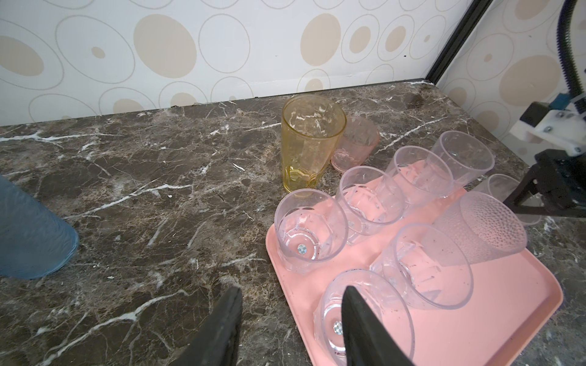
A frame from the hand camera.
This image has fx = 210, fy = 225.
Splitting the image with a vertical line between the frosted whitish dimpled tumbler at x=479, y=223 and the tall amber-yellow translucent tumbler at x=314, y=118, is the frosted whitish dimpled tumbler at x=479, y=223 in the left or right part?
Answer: right
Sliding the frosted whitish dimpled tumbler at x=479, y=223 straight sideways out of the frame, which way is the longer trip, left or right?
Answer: left
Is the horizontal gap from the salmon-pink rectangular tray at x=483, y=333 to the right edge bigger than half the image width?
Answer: no
